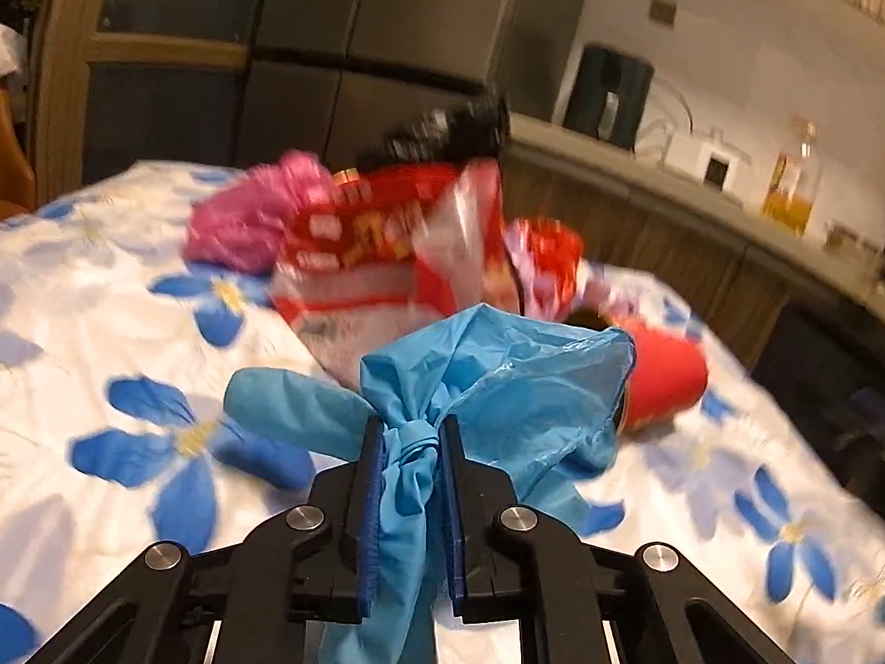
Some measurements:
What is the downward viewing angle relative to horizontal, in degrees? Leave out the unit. 27
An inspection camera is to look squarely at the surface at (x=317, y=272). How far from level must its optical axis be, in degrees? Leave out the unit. 32
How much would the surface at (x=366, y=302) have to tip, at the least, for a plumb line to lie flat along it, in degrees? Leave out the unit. 31
